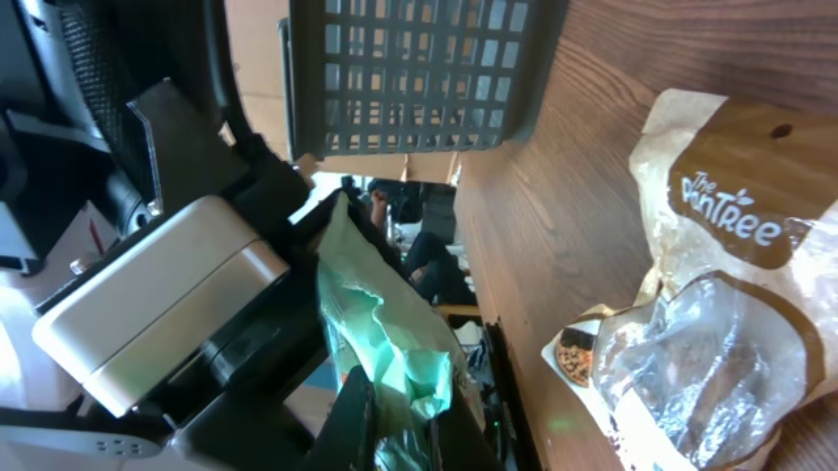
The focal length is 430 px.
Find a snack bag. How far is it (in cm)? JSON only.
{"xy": [690, 366], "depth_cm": 20.9}
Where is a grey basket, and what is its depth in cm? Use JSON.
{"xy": [417, 72], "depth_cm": 44.5}
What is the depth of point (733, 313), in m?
0.18
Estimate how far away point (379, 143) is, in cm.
49.1
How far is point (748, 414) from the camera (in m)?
0.19
